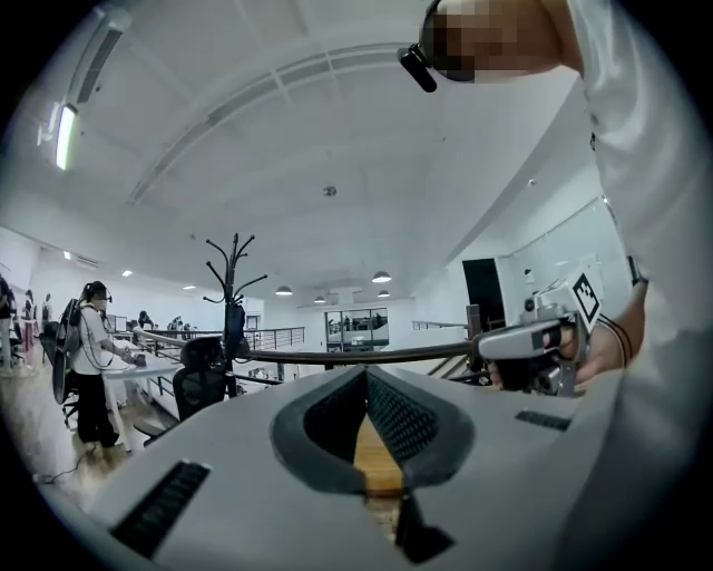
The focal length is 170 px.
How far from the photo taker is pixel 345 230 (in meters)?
4.207

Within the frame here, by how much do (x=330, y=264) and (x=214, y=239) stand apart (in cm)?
370.5

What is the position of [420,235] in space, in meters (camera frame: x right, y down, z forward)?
(1.572, -1.285, 4.158)

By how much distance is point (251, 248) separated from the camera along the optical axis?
438.7 centimetres

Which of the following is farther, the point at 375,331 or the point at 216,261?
the point at 375,331

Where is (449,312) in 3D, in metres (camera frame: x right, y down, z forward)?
(2.044, 0.641, 3.563)

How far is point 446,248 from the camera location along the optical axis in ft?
9.105

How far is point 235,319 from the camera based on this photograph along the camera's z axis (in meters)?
0.720

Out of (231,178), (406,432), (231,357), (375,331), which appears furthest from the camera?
(375,331)

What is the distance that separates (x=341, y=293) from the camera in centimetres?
689.4

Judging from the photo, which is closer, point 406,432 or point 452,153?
point 406,432

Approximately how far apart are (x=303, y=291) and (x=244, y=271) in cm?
262.3

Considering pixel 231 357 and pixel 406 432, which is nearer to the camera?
pixel 406 432

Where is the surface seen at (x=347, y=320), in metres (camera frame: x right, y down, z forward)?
(-0.561, 1.503, 6.934)

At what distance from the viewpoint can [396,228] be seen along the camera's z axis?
4167mm

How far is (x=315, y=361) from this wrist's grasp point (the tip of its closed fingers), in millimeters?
1076

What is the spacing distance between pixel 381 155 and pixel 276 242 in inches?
141.76

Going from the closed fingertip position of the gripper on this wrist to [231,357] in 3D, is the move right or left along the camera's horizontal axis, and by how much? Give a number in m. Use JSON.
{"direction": "left", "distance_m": 0.654}

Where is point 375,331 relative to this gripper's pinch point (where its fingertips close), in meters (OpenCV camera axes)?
(0.631, 1.871, 6.604)

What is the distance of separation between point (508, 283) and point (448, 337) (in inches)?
93.63

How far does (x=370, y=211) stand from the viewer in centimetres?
358.1

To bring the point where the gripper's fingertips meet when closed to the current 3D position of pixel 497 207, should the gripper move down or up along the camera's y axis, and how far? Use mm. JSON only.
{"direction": "up", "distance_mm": 868}

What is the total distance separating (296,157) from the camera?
85.36 inches

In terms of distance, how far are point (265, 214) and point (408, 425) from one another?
427.1cm

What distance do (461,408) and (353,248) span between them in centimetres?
516.2

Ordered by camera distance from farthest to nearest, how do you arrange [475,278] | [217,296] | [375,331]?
[375,331] > [217,296] > [475,278]

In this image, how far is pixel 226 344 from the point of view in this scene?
65.7 cm
